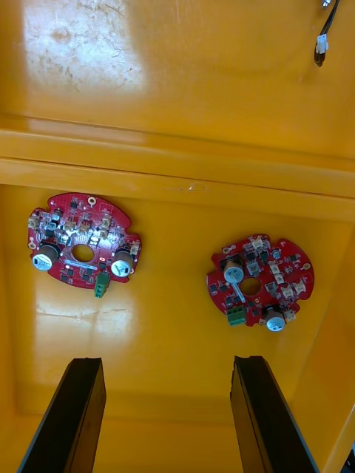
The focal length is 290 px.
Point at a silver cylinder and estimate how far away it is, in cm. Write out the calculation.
Pixel: (44, 259)
Edges: (36, 268), (54, 248)
Apparent size = sqrt((54 - 36)^2 + (268 - 248)^2) = 27 px
Physical size: about 2.1 cm
Distance from the camera = focal length * physical size / apparent size = 290 * 2.1 / 27 = 22.6 cm
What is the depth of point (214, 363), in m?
0.298
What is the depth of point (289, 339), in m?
0.289
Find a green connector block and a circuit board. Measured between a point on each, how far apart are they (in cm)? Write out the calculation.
Green connector block: at (103, 281), depth: about 24.7 cm
Circuit board: at (281, 275), depth: about 24.7 cm
Gap in the image plane: about 15.2 cm
Depth gap = 24.7 - 24.7 = 0.0 cm
Total distance = sqrt(gap in the image plane^2 + depth gap^2) = sqrt(15.2^2 + 0.0^2) = 15.2 cm
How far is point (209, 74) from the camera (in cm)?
20.6
